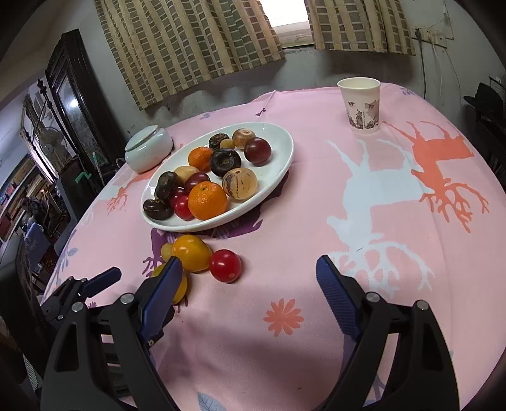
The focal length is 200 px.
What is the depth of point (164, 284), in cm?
8.8
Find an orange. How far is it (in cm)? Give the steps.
Pixel: (208, 201)
Endpoints: (189, 208), (224, 191)
Span in the image = sqrt((224 - 189)**2 + (208 - 191)**2) = 39 px
Real span ~ 4.5 cm
Distance = focal length * real span / span in the image = 200 * 4.5 / 39 = 23.1 cm
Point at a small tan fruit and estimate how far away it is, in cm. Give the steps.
Pixel: (239, 183)
Endpoints: (222, 184), (257, 184)
Span in the image = 257 - 222 = 35 px
Real span ~ 4.1 cm
Distance = focal length * real span / span in the image = 200 * 4.1 / 35 = 23.4 cm
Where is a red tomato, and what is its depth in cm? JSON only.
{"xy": [225, 267], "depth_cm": 16.8}
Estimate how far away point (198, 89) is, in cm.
93.3
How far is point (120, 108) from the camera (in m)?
1.095
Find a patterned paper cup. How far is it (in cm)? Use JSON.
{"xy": [360, 92], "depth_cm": 20.9}
